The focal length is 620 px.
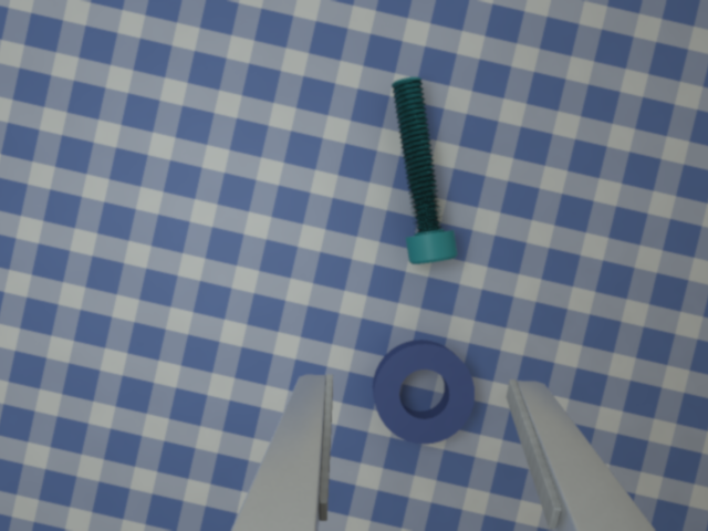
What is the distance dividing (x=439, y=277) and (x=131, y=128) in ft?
0.747

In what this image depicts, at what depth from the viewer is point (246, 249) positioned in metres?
0.411

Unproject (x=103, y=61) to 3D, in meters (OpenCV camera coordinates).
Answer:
(-0.166, -0.135, 0.405)

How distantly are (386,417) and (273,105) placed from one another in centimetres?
21.7

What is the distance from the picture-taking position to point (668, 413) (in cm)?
42.2

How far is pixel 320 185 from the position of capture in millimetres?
412

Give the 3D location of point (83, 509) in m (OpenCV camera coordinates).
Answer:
(-0.183, 0.165, 0.414)

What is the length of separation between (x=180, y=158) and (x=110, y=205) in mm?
57

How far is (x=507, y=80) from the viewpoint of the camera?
0.413 meters

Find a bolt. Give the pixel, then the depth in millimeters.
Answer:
[420,176], 392 millimeters

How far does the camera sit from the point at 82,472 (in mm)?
413

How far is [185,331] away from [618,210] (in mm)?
300

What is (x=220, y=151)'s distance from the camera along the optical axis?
40.9 centimetres

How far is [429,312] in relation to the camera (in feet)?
1.365

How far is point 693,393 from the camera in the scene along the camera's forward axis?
42.2 cm
